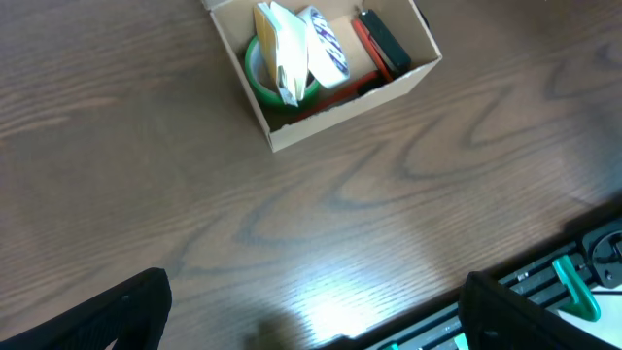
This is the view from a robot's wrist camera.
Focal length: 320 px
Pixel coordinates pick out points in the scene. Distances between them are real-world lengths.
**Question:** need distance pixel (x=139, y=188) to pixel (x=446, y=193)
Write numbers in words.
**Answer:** Fifteen inches.

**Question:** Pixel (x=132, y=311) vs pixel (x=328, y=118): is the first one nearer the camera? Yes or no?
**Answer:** Yes.

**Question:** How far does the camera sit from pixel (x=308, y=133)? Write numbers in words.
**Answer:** Fifteen inches.

